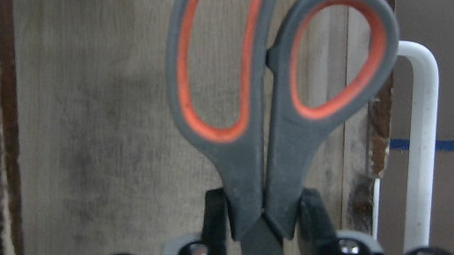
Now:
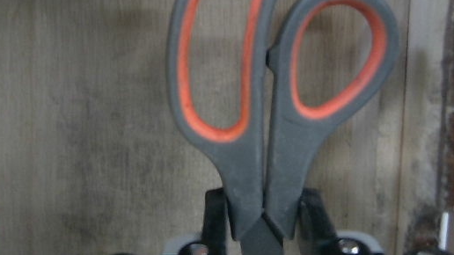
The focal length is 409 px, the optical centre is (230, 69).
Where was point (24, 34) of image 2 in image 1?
[33, 45]
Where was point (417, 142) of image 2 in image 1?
[353, 127]
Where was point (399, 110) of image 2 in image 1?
hidden
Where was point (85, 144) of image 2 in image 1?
[85, 138]
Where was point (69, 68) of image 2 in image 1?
[72, 73]
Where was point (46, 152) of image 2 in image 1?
[50, 145]
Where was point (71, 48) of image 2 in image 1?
[74, 56]
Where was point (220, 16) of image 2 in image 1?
[200, 30]
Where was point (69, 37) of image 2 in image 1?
[73, 47]
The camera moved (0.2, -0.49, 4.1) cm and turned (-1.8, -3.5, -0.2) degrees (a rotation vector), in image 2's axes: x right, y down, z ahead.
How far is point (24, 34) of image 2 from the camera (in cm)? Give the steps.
Same point in image 1: (33, 45)
Lens distortion: small
With the camera's turn undone = (33, 45) rotated by (1.8, 3.5, 0.2) degrees = (63, 32)
Parallax in x = 63 − 24 = 39 px
Pixels from centre = 63 − 230 = -167 px
Depth = (focal length × move right − pixels from centre × move ahead) ÷ parallax = (409 × 0.2 − (-167) × 4.1) ÷ 39 = (81.8 − (-684.7)) ÷ 39 = 766.5 ÷ 39 = 19.7 cm
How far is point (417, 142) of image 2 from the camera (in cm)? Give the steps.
Same point in image 1: (353, 127)
Lens distortion: small
With the camera's turn undone = (353, 127) rotated by (1.8, 3.5, 0.2) degrees = (380, 115)
Parallax in x = 380 − 417 = -37 px
Pixels from centre = 380 − 230 = 150 px
Depth = (focal length × move right − pixels from centre × move ahead) ÷ parallax = (409 × 0.2 − 150 × 4.1) ÷ (-37) = (81.8 − 615) ÷ (-37) = -533.2 ÷ (-37) = 14.4 cm
